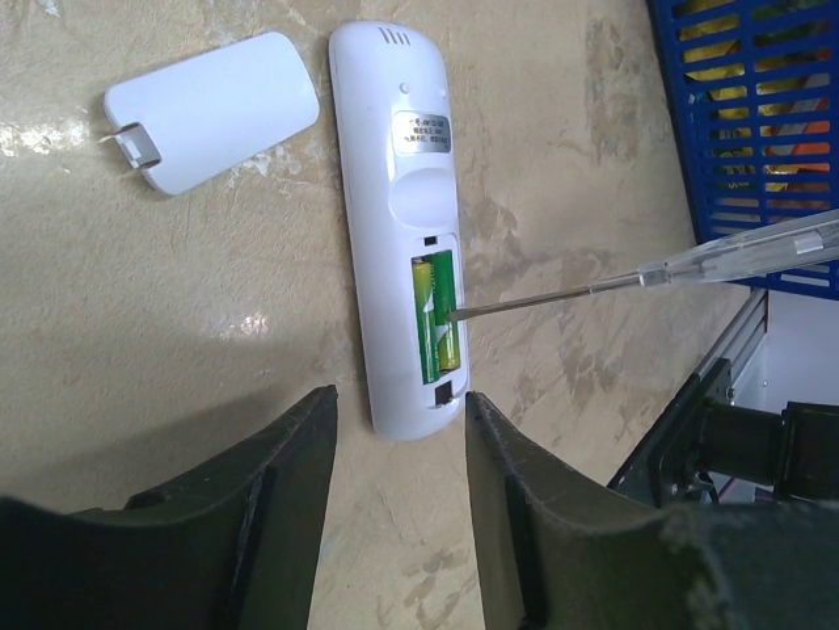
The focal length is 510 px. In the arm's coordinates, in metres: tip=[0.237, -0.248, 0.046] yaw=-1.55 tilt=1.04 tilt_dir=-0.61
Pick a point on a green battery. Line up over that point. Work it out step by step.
Green battery: at (424, 272)
Going straight down, the gripper lands at: (325, 385)
Offset right in the picture ≈ 0.026 m
Offset up in the picture ≈ 0.037 m
Picture right, in the arm's axes = (cos(yaw), sin(yaw)) = (cos(-1.55), sin(-1.55)) = (0.021, -1.000)
Picture up, in the arm's axes = (-sin(yaw), cos(yaw)) = (1.000, 0.021)
Move = offset right * picture right + offset up * picture up = 0.026 * (0.021, -1.000) + 0.037 * (1.000, 0.021) = (0.038, -0.025) m
Goal = tip + move = (0.237, -0.248) + (0.038, -0.025) = (0.275, -0.273) m
Distance to move = sqrt(0.038^2 + (-0.025)^2) = 0.045 m
Lined up before the move (within 0.02 m)? 0.045 >= 0.02, so no
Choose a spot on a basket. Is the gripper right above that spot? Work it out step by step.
Basket: at (750, 66)
Going straight down, the gripper lands at: (325, 385)
Offset right in the picture ≈ 0.275 m
Offset up in the picture ≈ 0.169 m
Picture right, in the arm's axes = (cos(yaw), sin(yaw)) = (cos(-1.55), sin(-1.55)) = (0.021, -1.000)
Picture up, in the arm's axes = (-sin(yaw), cos(yaw)) = (1.000, 0.021)
Move = offset right * picture right + offset up * picture up = 0.275 * (0.021, -1.000) + 0.169 * (1.000, 0.021) = (0.175, -0.271) m
Goal = tip + move = (0.237, -0.248) + (0.175, -0.271) = (0.412, -0.519) m
Distance to move = sqrt(0.175^2 + (-0.271)^2) = 0.323 m
Lined up (within 0.02 m)? 0.323 >= 0.02, so no
